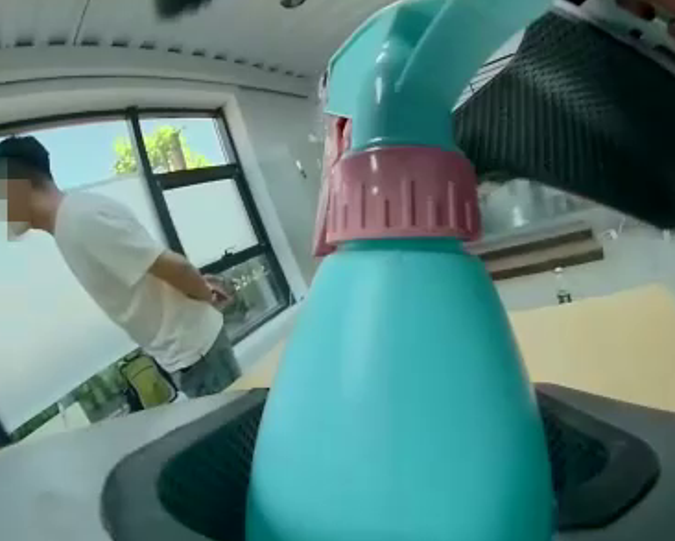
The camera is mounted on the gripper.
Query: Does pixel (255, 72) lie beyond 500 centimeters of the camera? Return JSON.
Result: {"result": false}
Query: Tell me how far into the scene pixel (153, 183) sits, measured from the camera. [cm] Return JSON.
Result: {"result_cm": 214.0}
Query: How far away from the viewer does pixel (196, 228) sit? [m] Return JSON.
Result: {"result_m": 2.433}
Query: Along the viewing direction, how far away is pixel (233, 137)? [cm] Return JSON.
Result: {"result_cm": 272.4}
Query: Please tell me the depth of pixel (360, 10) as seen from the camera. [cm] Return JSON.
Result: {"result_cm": 208.8}
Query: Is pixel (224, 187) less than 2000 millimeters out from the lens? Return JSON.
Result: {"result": false}
